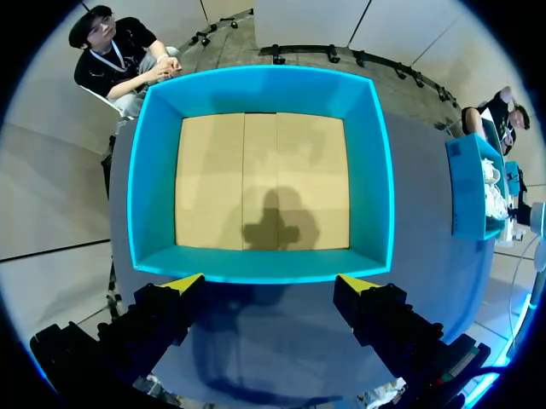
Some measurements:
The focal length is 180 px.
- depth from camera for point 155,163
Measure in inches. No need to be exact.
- 10 in
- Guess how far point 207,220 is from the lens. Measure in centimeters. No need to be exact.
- 34 cm
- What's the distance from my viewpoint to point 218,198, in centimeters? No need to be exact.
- 34 cm
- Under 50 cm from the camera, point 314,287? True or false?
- true
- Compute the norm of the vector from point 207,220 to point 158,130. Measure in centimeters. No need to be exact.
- 20 cm
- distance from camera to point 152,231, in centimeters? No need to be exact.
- 26 cm
